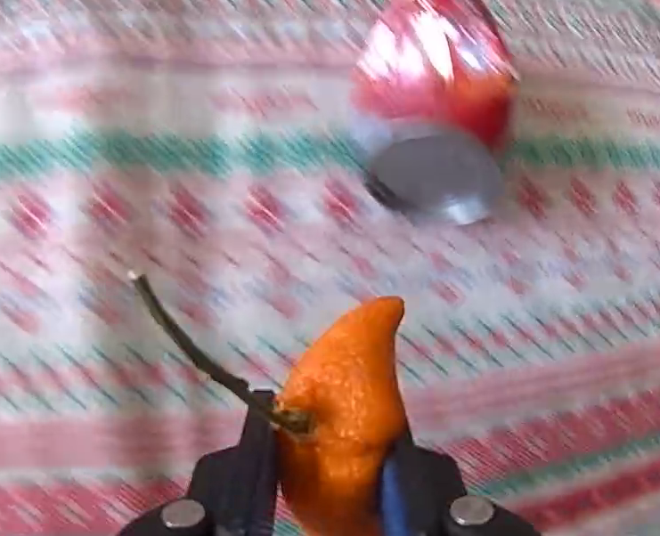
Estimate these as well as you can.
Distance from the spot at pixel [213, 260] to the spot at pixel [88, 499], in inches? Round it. Somewhere around 3 in.
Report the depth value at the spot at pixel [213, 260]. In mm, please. 178 mm.
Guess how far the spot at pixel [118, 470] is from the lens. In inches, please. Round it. 6 in, roughly.
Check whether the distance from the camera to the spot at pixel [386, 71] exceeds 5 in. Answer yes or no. yes
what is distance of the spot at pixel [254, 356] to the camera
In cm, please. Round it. Roughly 17 cm from the viewpoint.
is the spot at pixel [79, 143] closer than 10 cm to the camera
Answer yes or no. no
